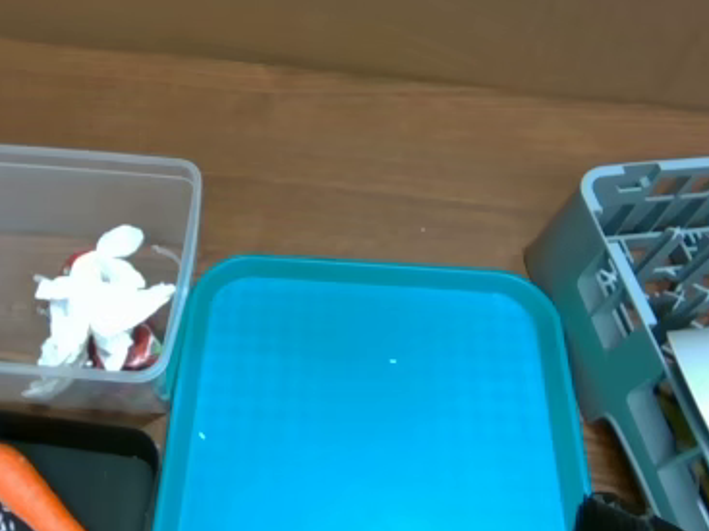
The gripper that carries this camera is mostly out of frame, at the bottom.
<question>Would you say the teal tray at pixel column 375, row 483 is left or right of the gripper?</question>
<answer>right</answer>
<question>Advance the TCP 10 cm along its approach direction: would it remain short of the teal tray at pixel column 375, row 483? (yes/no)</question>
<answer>yes</answer>
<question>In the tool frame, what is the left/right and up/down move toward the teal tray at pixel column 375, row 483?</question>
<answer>right: 7.2 cm, then down: 25.0 cm</answer>
